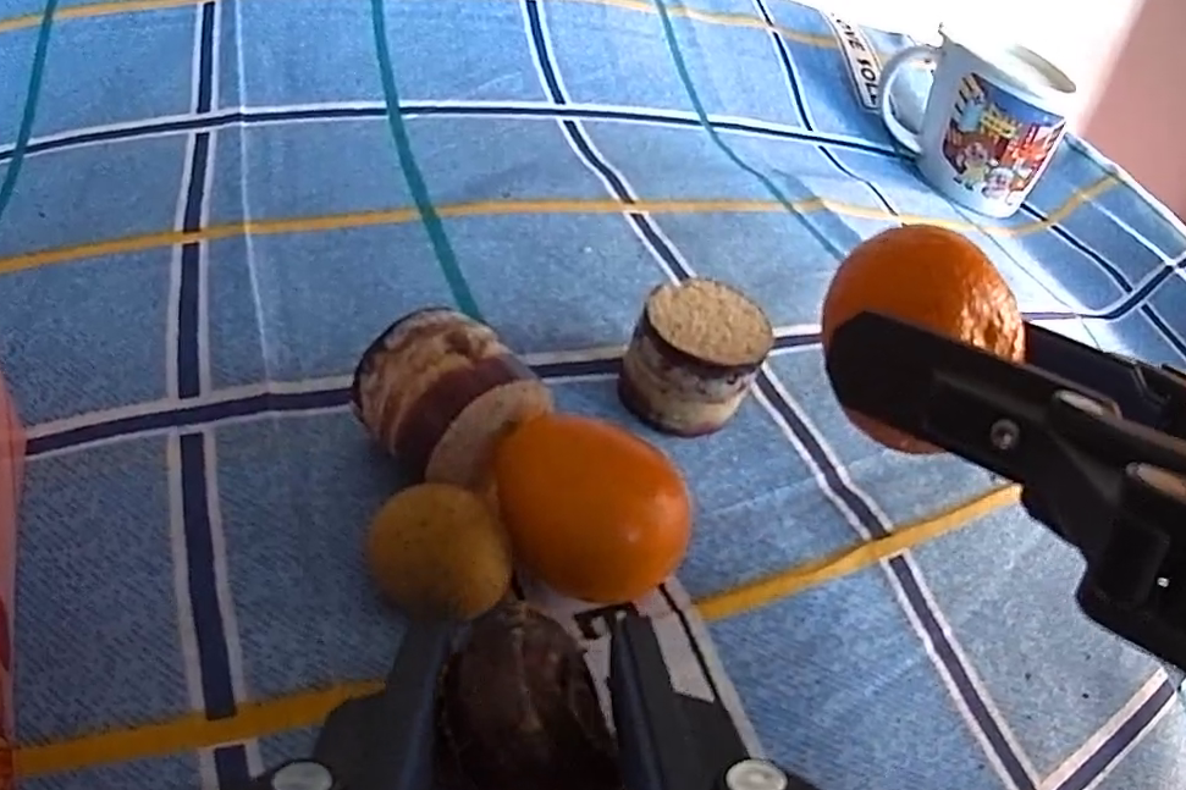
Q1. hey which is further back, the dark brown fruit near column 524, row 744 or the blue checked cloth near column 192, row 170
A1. the blue checked cloth

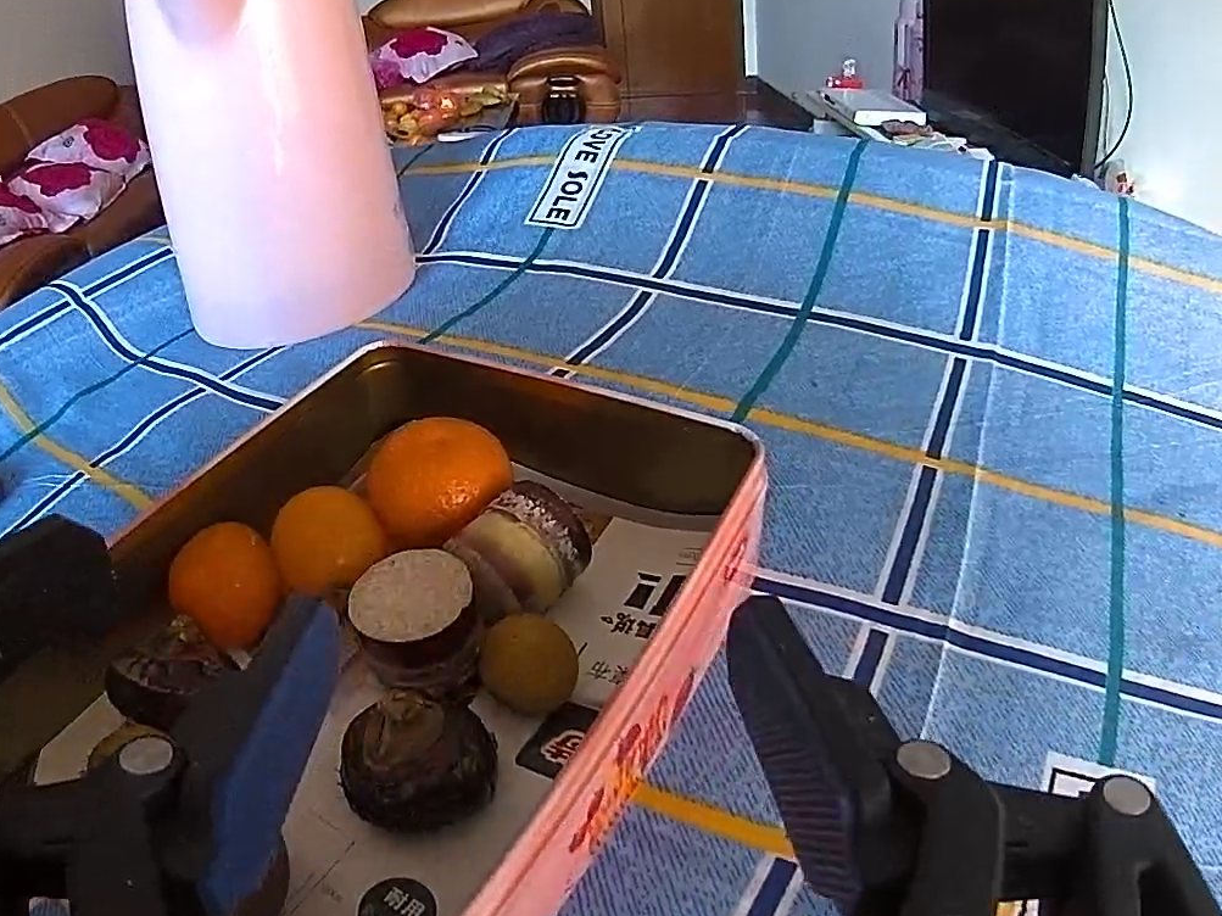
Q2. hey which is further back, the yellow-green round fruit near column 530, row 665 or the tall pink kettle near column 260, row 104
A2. the tall pink kettle

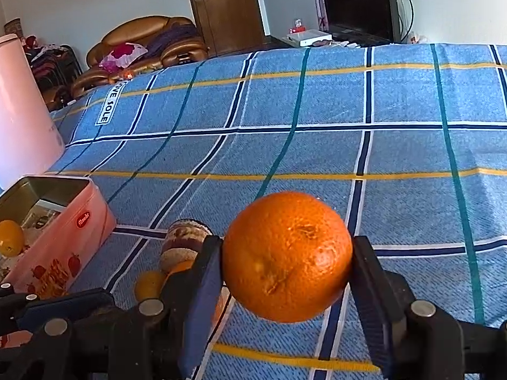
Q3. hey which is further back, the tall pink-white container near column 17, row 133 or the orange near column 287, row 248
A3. the tall pink-white container

